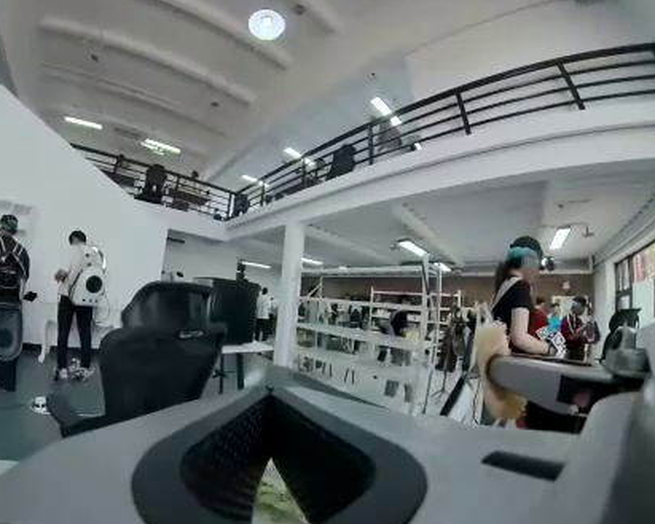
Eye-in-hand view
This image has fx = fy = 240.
Please tell me whether the spot at pixel (101, 163) or the spot at pixel (176, 121) is farther from the camera.
=> the spot at pixel (176, 121)
What's the distance between the spot at pixel (416, 85) and the spot at pixel (129, 349) in feet? A rough figure will do. Say it as you would aloud.
=> thirteen feet
Given the spot at pixel (184, 434) and the spot at pixel (445, 102), return the one closer to the camera.
=> the spot at pixel (184, 434)
The spot at pixel (129, 349) or the spot at pixel (319, 309): which one is nearer the camera?
=> the spot at pixel (129, 349)
